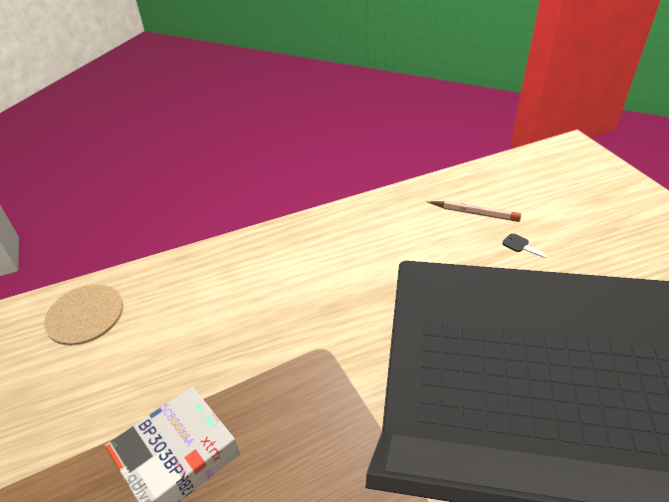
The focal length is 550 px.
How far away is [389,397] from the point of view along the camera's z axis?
497 mm

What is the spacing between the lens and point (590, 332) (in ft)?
1.781

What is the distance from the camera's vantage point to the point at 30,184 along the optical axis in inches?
88.01

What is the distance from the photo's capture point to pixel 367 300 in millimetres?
599

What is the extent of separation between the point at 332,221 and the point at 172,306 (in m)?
0.223

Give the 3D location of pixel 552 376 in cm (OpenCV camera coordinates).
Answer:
(19.5, 11.2, 50.7)

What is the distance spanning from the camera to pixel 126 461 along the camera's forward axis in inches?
17.41

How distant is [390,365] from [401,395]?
3.4 centimetres

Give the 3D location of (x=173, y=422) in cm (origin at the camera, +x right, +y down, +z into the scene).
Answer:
(-13.8, 14.8, 46.7)

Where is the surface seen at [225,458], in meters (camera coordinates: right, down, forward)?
(-0.092, 0.175, 0.460)

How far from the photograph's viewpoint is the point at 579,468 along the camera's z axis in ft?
1.289

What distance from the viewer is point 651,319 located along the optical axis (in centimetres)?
55.2

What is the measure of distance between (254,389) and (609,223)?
0.460 meters

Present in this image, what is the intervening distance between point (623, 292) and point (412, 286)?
0.691 feet

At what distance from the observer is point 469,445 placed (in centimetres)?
44.7

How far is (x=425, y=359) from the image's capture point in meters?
0.525

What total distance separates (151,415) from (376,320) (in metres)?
0.240
